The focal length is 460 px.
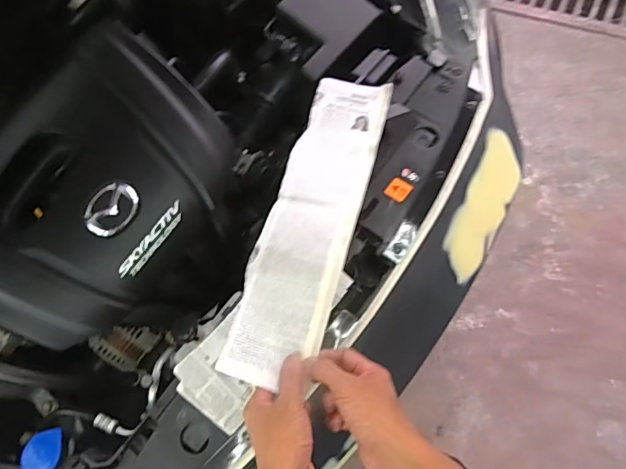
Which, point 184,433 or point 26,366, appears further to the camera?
point 26,366

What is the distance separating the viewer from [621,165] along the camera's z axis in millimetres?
1509

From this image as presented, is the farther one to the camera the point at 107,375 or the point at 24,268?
the point at 107,375

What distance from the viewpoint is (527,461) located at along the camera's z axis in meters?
1.182

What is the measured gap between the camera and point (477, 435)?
1.257m

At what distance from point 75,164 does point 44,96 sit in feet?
0.482

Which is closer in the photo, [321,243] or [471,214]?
[321,243]

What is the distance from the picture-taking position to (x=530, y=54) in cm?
173.8

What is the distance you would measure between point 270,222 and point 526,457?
38.44 inches

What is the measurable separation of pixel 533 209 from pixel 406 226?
0.910 meters

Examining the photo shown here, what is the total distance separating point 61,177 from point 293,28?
48.9cm

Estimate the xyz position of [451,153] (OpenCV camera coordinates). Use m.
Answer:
(0.223, -0.132, 0.780)

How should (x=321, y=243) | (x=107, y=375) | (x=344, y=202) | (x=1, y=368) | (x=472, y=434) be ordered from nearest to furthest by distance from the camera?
(x=321, y=243) → (x=344, y=202) → (x=1, y=368) → (x=107, y=375) → (x=472, y=434)

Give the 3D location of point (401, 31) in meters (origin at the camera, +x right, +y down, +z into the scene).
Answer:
(0.162, -0.379, 0.884)

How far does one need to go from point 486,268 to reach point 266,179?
2.828 feet

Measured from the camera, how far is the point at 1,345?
2.436 feet

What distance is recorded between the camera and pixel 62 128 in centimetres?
75.5

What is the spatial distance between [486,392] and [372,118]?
0.847m

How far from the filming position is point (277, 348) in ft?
1.771

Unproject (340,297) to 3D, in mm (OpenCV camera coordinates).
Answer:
(40, 95, 702)

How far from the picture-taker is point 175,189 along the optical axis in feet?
2.366

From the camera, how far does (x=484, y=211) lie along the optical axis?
0.776 m

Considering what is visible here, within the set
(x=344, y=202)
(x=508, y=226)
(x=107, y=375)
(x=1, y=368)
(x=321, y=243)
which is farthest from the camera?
(x=508, y=226)
